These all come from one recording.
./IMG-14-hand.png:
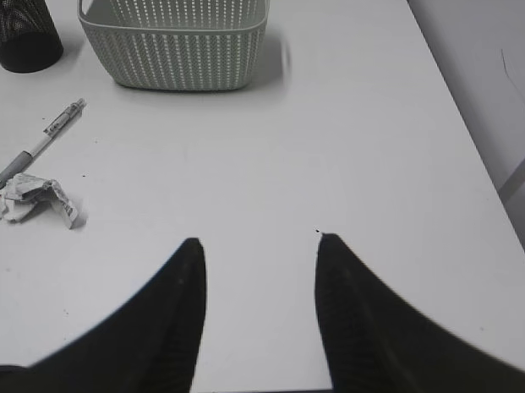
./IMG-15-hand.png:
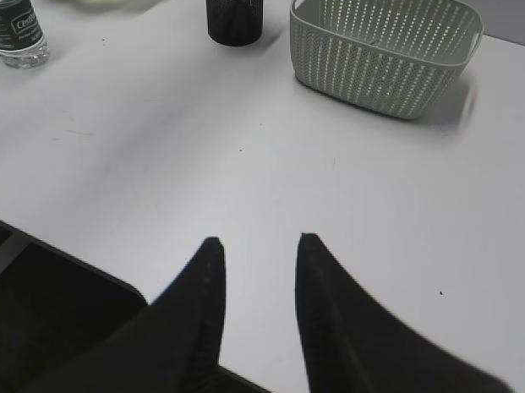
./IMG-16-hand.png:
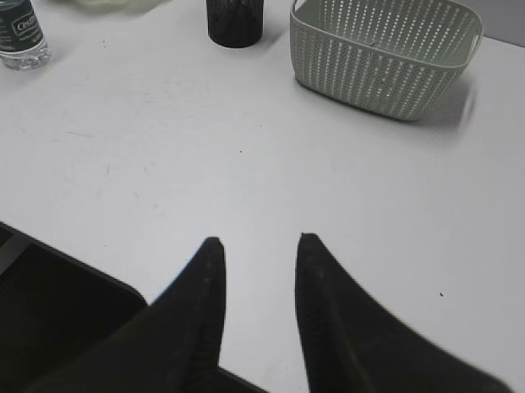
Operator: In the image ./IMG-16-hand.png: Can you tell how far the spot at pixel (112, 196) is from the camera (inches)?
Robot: 15.9 inches
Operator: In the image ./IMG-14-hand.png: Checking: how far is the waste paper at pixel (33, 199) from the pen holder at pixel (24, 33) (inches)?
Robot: 8.9 inches
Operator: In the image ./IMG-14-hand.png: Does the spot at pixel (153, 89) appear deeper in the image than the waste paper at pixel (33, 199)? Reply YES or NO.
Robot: YES
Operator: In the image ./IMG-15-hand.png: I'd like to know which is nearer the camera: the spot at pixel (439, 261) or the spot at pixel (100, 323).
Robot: the spot at pixel (439, 261)
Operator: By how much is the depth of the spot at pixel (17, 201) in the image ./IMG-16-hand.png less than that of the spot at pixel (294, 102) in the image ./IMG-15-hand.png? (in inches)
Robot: 3.9 inches
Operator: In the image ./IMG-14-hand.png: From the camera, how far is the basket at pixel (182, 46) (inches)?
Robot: 16.9 inches
